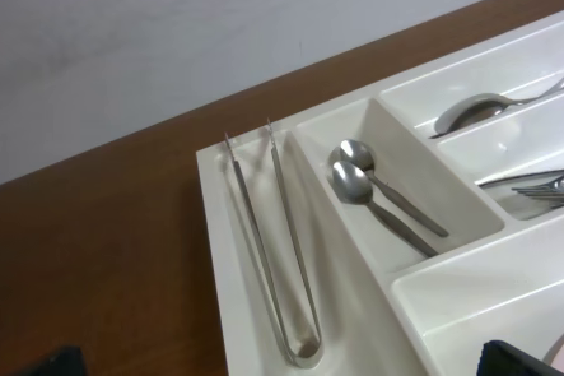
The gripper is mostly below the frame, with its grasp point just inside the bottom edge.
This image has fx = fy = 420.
fingertips to the tray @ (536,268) along approach axis:
13.6 centimeters.
TCP approach offset of the steel spoon @ (480,107):
32.0 centimeters.
the steel spoon @ (480,107) offset from gripper (L/R):
18.2 centimeters to the right.
